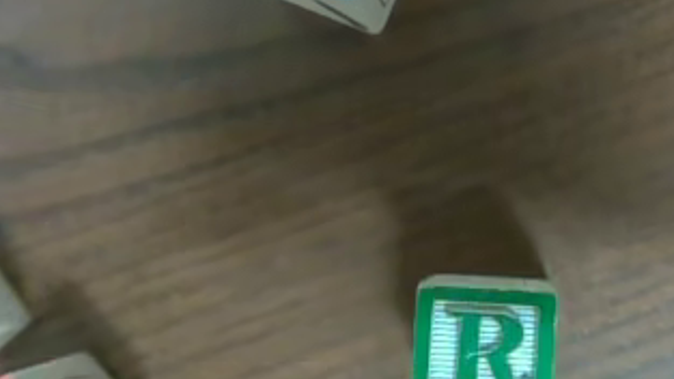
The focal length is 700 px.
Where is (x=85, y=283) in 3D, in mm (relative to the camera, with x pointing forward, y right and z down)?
(200, -65, 25)

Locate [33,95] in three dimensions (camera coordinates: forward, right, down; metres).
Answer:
(0.207, -0.080, -0.025)

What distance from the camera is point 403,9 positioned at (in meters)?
0.184

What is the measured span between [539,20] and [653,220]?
0.059 m

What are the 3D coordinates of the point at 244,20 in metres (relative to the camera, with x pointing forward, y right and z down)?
(0.194, -0.023, -0.045)

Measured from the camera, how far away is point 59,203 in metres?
0.204

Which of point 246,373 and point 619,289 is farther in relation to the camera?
point 246,373

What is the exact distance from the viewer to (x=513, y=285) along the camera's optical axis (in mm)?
150

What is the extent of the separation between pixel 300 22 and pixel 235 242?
0.197 ft

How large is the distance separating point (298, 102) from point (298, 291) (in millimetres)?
49

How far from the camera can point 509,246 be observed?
0.173 metres

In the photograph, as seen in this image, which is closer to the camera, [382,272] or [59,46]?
[382,272]

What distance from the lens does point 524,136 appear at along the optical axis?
0.174m

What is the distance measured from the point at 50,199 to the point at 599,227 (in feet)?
0.477

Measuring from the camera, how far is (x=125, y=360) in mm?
196

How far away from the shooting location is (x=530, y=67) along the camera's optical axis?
174 mm

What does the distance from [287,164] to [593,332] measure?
0.294ft

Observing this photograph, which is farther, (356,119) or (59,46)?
(59,46)

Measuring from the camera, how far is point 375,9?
173 mm

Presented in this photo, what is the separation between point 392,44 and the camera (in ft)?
0.603
